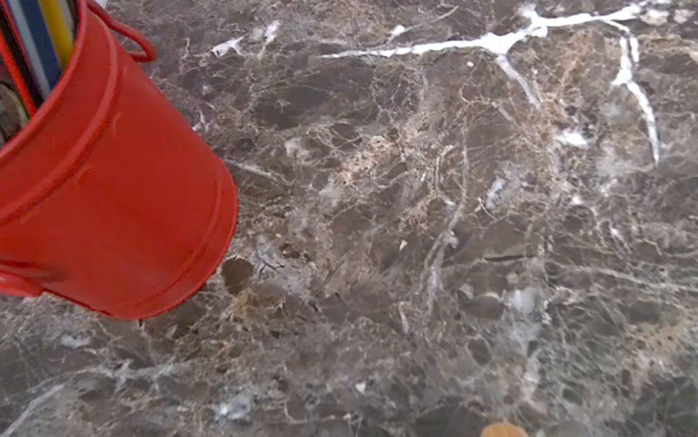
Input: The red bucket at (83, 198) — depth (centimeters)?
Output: 18.0cm.
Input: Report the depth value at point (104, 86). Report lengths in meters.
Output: 0.175m.
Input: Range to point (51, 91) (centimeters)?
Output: 16.0cm.
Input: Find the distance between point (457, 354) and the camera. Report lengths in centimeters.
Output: 21.0cm.
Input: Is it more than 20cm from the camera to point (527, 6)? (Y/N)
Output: Y.
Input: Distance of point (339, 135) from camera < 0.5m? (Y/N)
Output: Y.
